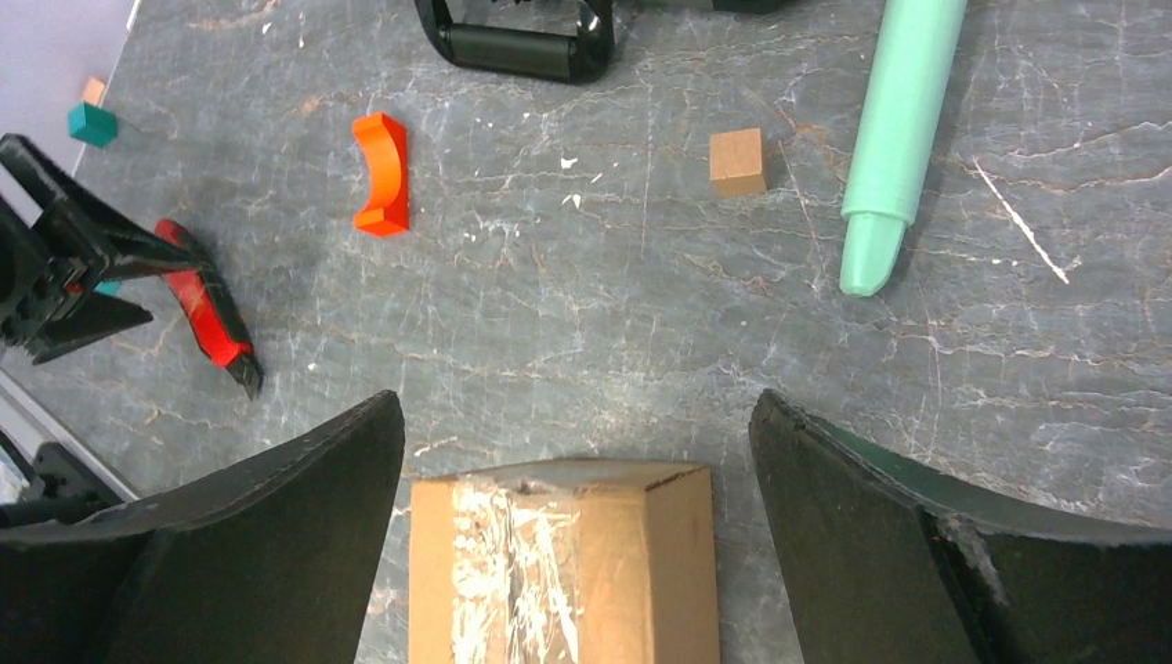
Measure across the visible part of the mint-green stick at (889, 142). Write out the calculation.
Real span ≈ 3.1 cm
Edges: (858, 135), (929, 152)
Span in the image = √((929 − 858)² + (152 − 135)²) = 73 px
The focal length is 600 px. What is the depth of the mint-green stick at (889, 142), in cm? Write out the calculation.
Distance = focal length × real span / span in the image = 600 × 3.1 / 73 = 25.5 cm
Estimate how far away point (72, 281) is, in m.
0.355
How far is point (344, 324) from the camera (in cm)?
41.1
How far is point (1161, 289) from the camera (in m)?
0.245
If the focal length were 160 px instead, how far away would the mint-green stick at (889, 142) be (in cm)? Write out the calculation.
Distance = focal length × real span / span in the image = 160 × 3.1 / 73 = 6.8 cm
